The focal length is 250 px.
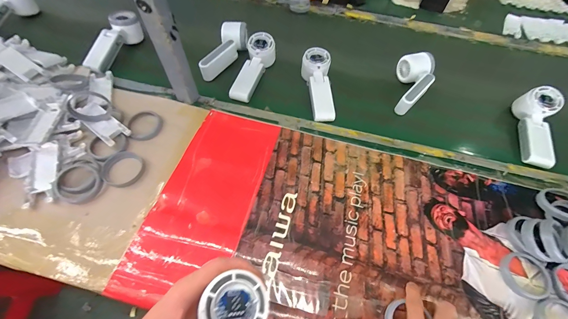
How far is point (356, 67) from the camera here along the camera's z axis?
2.302ft

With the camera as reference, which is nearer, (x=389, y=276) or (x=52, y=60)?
(x=389, y=276)

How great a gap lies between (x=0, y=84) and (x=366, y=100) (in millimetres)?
782

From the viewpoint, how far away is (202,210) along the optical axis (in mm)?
378

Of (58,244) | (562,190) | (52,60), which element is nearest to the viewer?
(58,244)

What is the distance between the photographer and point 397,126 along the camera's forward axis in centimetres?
67.8

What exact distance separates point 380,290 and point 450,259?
0.12m

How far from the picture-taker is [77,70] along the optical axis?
516 mm

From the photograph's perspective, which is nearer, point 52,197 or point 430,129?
point 52,197

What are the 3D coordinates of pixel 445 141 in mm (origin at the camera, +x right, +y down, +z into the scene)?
(404, -44, 625)

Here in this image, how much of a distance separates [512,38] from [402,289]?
73.3 cm

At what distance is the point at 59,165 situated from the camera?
0.39 meters

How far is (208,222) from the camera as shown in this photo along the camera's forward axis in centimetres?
36.9

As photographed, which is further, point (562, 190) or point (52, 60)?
point (52, 60)

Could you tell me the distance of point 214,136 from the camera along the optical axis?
44.5 cm

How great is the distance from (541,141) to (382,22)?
462mm

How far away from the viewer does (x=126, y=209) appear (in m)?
0.37

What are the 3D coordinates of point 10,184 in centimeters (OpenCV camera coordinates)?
(-41.4, 3.7, 37.9)

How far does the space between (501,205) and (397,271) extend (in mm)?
216

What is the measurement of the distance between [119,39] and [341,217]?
60.2cm

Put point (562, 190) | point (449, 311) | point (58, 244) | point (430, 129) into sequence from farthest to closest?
point (430, 129) → point (562, 190) → point (58, 244) → point (449, 311)

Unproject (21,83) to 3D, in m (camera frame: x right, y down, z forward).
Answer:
(-0.491, -0.142, 0.468)

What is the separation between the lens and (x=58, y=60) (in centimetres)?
51.6
